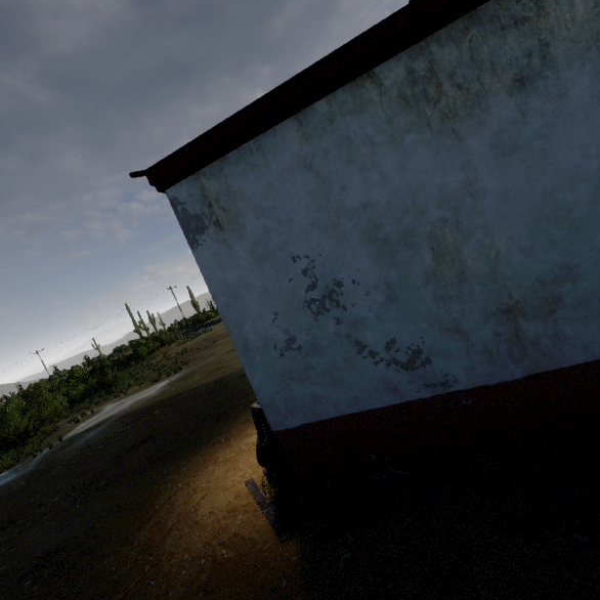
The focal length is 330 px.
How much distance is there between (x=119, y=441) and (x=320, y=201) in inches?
434

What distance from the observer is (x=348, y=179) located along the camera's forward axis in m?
3.20

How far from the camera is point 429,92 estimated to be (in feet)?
9.32

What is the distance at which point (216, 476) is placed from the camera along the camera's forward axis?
5396mm

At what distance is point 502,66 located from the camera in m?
2.65

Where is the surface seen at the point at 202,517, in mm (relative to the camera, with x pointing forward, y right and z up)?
(4498, -1340, -2997)

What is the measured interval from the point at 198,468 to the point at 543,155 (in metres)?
6.74

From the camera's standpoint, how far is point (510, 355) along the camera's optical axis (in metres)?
3.10

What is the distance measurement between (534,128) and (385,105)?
1.25 m

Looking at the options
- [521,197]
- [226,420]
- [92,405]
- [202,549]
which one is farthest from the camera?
[92,405]

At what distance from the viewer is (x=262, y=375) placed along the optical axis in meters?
4.00

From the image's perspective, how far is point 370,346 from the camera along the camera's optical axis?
11.5 ft

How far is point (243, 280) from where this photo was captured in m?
3.79

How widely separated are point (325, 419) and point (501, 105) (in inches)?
139

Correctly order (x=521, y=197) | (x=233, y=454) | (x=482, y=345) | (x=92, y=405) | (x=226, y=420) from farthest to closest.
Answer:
(x=92, y=405) > (x=226, y=420) > (x=233, y=454) > (x=482, y=345) > (x=521, y=197)

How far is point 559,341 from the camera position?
9.65 feet

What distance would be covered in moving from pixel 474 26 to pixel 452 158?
3.24 feet

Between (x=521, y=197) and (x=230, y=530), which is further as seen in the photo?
(x=230, y=530)

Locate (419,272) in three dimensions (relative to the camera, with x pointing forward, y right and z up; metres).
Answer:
(3.19, 1.18, 0.27)

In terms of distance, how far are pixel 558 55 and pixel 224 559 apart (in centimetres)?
569

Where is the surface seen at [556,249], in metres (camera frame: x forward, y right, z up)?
(2.80, 2.25, 0.44)

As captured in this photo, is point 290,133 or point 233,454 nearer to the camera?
point 290,133

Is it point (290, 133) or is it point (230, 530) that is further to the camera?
point (230, 530)
